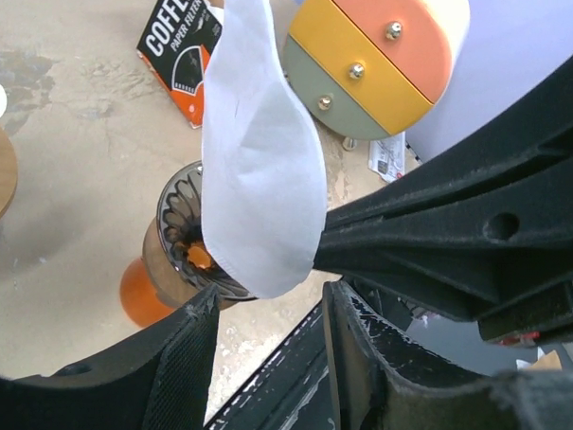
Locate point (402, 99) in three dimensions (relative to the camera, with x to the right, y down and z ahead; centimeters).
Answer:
(16.3, -16.1, 56.8)

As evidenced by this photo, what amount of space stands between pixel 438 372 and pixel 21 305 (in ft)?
1.355

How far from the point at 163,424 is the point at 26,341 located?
362 millimetres

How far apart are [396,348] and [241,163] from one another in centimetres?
7.2

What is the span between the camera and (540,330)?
0.132m

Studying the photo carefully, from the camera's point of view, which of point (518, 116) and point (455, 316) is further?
point (455, 316)

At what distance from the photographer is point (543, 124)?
0.109 meters

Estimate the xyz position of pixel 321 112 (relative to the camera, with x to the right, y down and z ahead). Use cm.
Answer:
(5.6, -16.3, 64.7)

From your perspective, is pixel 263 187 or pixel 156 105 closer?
pixel 263 187

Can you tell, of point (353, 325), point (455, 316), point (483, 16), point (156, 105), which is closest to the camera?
point (353, 325)

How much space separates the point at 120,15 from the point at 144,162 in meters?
0.229

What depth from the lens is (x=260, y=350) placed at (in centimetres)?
47.8

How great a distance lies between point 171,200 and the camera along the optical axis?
0.930 ft

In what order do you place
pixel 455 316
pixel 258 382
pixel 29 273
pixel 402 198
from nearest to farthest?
pixel 402 198, pixel 455 316, pixel 29 273, pixel 258 382

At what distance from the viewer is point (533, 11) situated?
603 millimetres

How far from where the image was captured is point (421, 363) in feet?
0.261

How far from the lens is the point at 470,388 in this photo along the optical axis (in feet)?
0.135

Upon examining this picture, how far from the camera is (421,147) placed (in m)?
0.835

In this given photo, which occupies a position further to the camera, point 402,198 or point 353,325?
point 402,198

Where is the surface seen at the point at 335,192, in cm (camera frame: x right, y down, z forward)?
(7.9, -3.5, 64.4)

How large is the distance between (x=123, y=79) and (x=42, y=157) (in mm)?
154

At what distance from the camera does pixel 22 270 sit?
39.1cm

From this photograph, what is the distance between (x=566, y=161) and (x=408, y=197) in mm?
45
